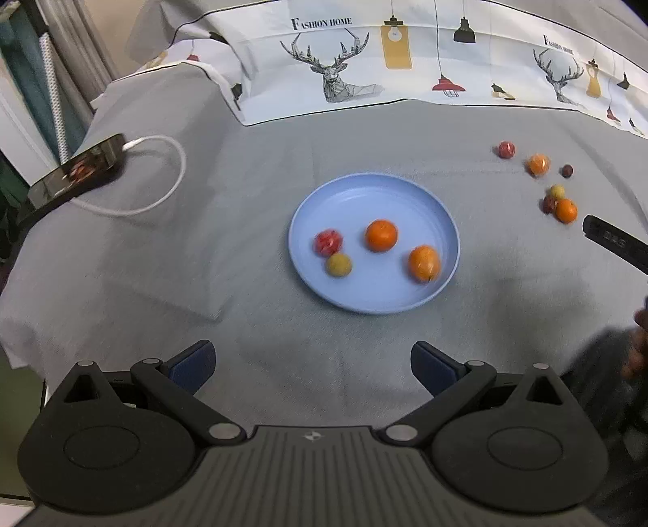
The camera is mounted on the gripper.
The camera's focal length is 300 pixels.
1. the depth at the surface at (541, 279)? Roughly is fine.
Approx. 30 centimetres
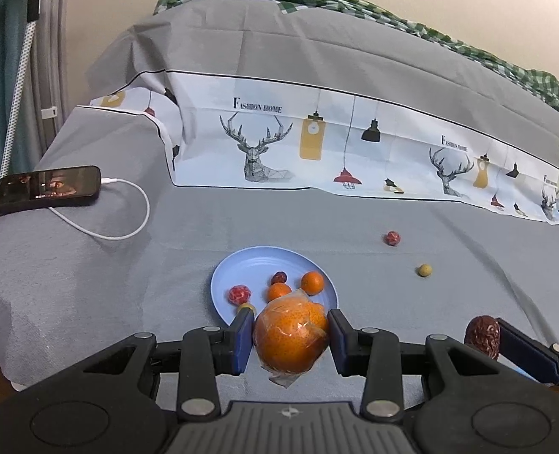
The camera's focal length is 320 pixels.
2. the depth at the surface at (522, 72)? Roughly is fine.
Approx. 81 centimetres
